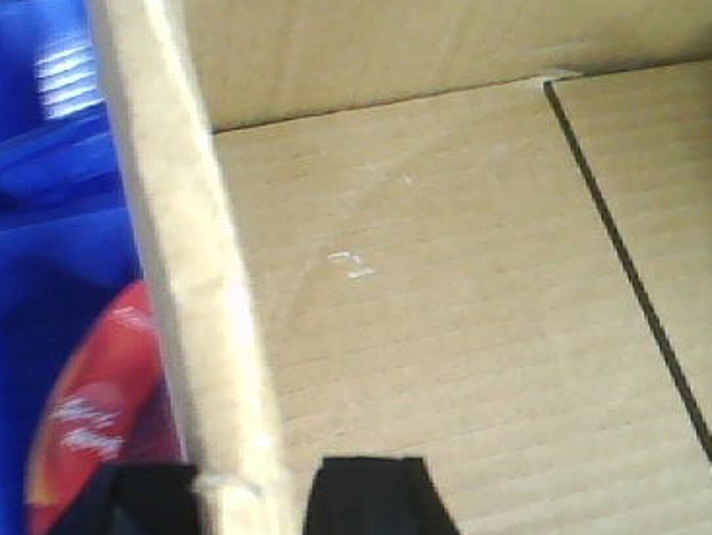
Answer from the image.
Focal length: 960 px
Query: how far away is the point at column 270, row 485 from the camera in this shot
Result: 9.3 cm
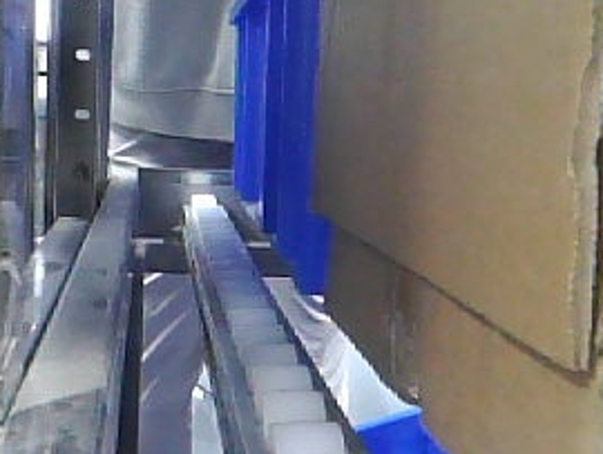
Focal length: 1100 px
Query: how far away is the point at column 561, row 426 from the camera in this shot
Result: 25.0 cm
